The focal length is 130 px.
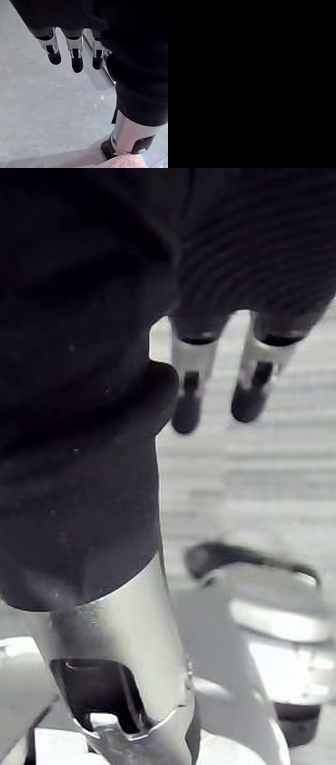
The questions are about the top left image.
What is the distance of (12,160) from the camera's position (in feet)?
0.77

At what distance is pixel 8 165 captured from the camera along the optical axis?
0.23 m

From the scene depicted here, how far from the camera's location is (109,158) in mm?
241

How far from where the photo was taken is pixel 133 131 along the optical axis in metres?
0.11

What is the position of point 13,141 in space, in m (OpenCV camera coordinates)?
(-0.123, 0.100, 0.245)

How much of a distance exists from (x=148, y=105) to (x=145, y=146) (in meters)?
0.08

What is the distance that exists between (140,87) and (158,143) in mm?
258

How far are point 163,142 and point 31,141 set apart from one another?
0.829 ft

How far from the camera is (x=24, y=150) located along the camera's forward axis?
241 mm

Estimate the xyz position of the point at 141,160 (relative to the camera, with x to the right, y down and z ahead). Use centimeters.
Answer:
(9.9, 13.1, 22.1)

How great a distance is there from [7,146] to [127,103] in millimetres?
245

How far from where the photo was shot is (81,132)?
10.10 inches

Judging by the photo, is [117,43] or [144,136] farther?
[144,136]

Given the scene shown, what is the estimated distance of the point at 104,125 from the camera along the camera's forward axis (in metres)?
0.26

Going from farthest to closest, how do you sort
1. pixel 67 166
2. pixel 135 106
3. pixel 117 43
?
pixel 67 166
pixel 135 106
pixel 117 43

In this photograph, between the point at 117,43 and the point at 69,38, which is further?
the point at 69,38

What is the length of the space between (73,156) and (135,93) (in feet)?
0.72

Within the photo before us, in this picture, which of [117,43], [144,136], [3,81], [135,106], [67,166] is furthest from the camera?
[3,81]

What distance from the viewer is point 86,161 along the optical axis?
0.24m

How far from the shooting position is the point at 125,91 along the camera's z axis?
0.07 meters

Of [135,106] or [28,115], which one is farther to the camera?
[28,115]

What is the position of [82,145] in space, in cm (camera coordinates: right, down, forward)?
(-0.3, 11.4, 24.8)

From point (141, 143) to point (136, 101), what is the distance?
2.96 inches
